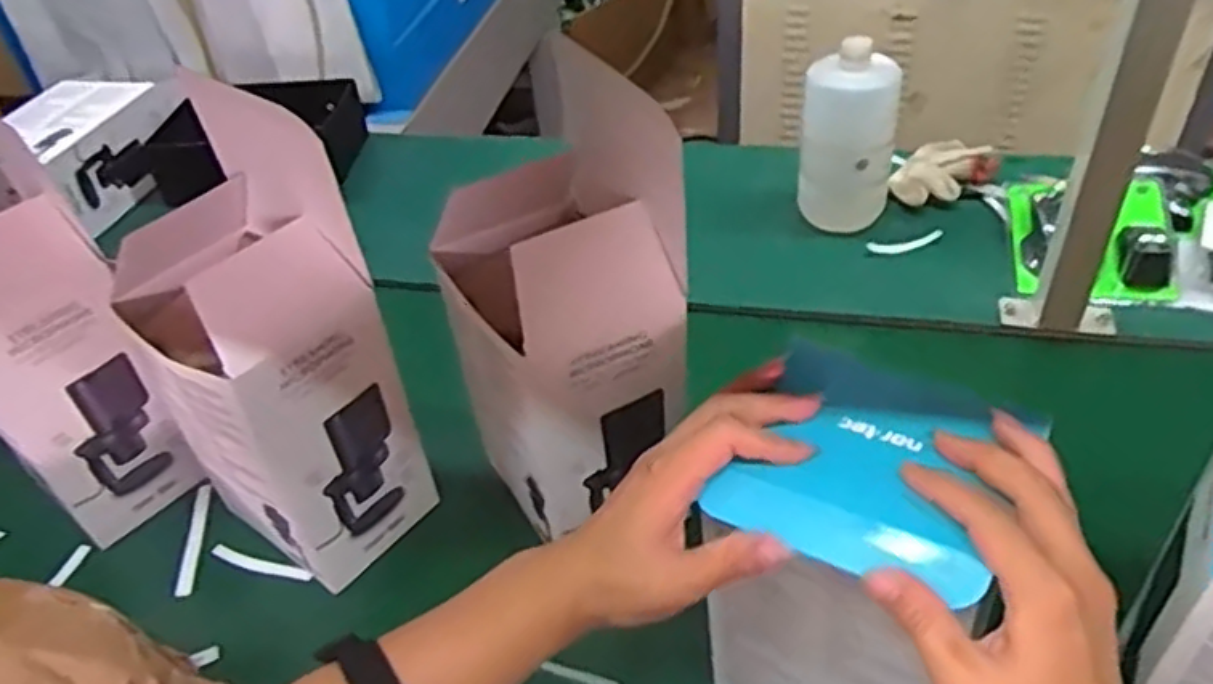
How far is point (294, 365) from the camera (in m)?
0.607
